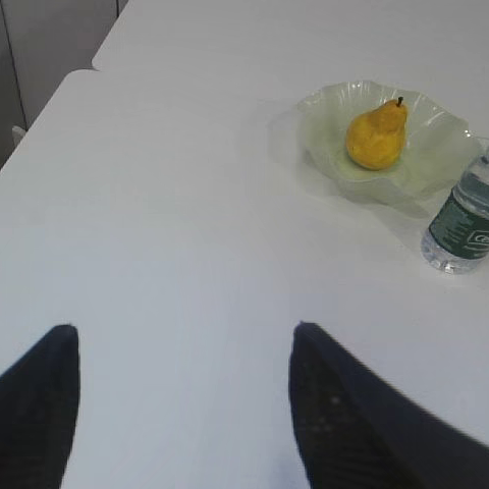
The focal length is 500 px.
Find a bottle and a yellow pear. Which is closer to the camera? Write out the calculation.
Bottle: pixel (464, 231), depth ~ 47.9 cm
Yellow pear: pixel (377, 132), depth ~ 58.6 cm
Compare the depths: 47.9 < 58.6
Closer to the camera: bottle
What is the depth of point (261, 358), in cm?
43.3
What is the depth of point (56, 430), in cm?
10.1
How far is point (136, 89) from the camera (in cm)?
71.8
